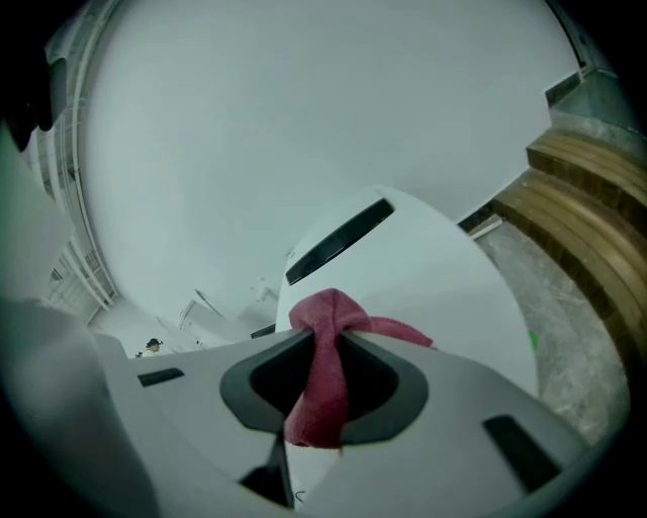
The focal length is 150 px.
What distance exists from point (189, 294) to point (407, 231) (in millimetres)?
1617

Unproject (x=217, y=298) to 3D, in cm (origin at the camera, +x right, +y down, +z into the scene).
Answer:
(-84.0, 33.5, 104.2)

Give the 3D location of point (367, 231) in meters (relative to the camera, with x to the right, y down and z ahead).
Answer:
(0.081, -0.048, 0.279)

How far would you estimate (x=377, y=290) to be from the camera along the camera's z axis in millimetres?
208

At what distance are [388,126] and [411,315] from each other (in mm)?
543

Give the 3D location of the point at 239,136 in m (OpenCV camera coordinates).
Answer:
(-0.304, -0.430, 0.420)

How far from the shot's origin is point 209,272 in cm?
86.4

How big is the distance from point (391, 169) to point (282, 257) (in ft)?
1.977

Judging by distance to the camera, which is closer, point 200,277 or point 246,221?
point 246,221

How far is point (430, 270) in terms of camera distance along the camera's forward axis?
169mm

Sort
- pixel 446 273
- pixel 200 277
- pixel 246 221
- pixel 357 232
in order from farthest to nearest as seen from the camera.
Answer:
pixel 200 277, pixel 246 221, pixel 357 232, pixel 446 273

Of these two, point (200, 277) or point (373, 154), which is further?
point (200, 277)

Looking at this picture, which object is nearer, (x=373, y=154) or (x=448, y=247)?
(x=448, y=247)

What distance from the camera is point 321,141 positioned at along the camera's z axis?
430 mm

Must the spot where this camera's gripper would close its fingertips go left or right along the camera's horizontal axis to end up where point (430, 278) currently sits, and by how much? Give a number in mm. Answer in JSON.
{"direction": "right", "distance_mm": 136}

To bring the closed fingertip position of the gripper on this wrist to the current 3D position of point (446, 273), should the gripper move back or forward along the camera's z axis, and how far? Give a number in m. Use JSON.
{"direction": "forward", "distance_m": 0.046}

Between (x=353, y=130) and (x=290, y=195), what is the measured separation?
318 millimetres

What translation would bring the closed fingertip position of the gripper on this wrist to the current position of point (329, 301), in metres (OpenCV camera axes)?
(0.011, -0.018, 0.007)

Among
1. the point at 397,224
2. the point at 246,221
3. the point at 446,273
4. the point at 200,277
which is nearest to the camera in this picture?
the point at 446,273

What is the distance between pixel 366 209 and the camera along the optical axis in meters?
0.289

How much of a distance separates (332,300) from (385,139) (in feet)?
1.788

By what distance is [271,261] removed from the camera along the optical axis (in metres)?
0.759

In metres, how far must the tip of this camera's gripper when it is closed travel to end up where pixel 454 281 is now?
0.160

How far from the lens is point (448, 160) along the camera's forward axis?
1.347ft

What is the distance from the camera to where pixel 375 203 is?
282mm

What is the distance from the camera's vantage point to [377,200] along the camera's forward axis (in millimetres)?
284

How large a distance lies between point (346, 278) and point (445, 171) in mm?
571
